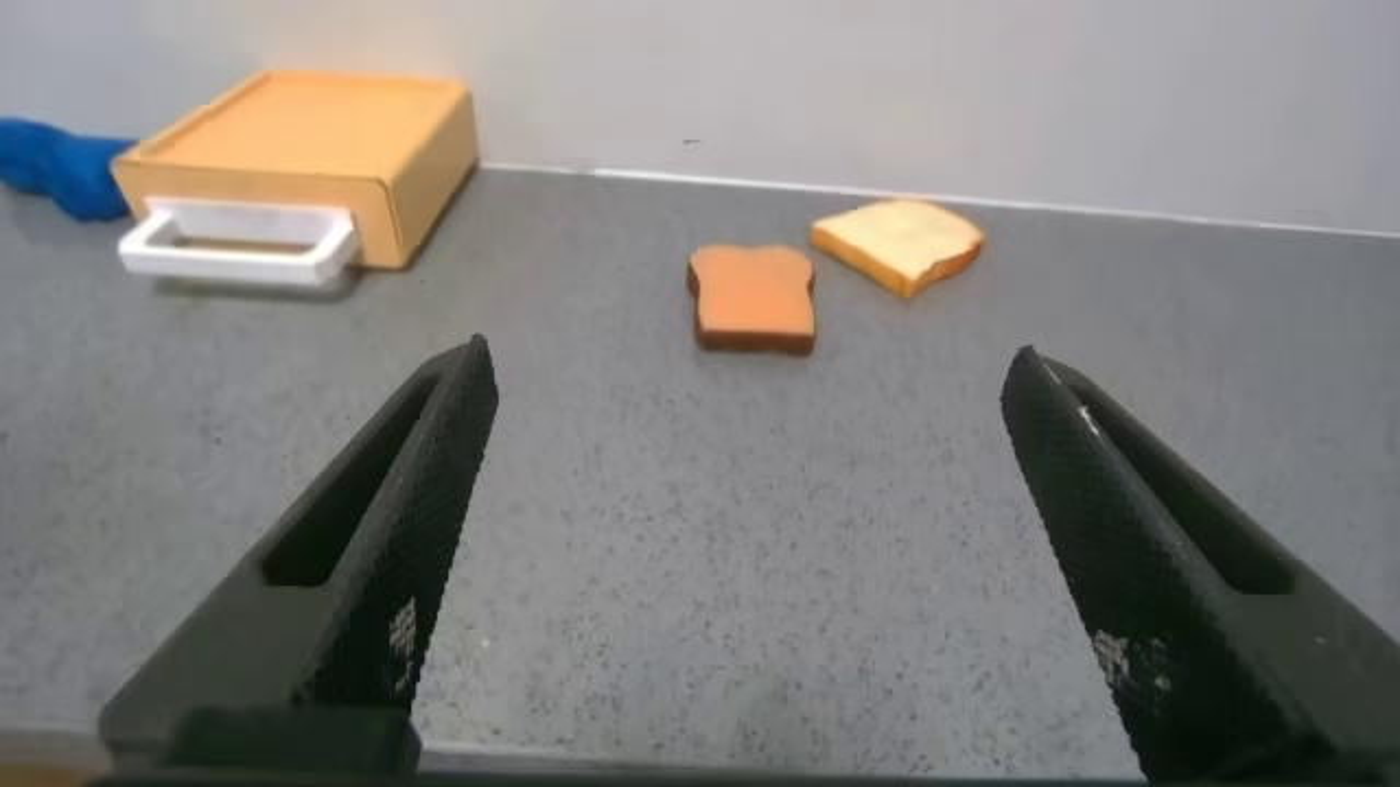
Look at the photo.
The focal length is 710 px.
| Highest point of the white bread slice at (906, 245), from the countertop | 2.0 cm |
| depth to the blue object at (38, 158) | 58.9 cm |
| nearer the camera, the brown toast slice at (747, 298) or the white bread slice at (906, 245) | the brown toast slice |
